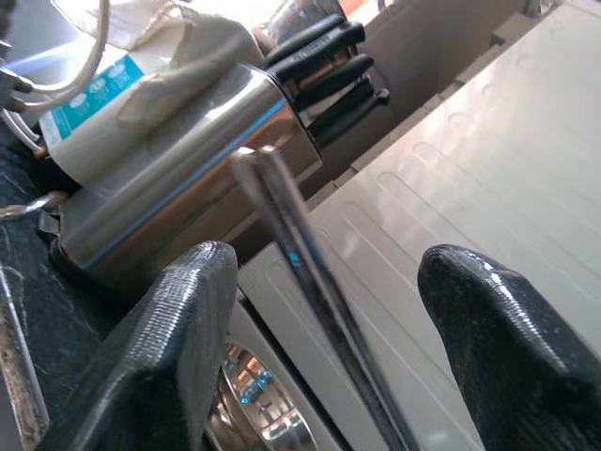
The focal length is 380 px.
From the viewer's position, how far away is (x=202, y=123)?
1.084 feet

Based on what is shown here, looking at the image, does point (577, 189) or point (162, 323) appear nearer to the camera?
point (162, 323)

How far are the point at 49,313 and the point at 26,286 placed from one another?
0.024m

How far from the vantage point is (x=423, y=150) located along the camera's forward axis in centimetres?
66.0

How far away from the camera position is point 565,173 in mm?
585

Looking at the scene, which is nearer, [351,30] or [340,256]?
[351,30]

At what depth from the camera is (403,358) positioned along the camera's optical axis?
1.787ft

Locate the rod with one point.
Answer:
[300,273]

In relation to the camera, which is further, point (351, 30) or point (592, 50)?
point (592, 50)

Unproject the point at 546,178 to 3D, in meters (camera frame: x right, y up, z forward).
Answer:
(0.387, 0.072, 0.589)

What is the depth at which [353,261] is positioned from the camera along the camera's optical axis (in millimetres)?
618

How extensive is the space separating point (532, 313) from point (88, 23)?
0.497 meters

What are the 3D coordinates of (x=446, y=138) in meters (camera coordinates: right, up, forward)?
(0.254, 0.151, 0.659)

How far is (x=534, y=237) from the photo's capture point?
1.834ft

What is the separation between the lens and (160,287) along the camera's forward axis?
0.070m

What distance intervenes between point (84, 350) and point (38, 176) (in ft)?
0.706

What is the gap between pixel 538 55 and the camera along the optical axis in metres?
0.683

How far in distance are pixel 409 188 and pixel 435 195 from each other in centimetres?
4.3
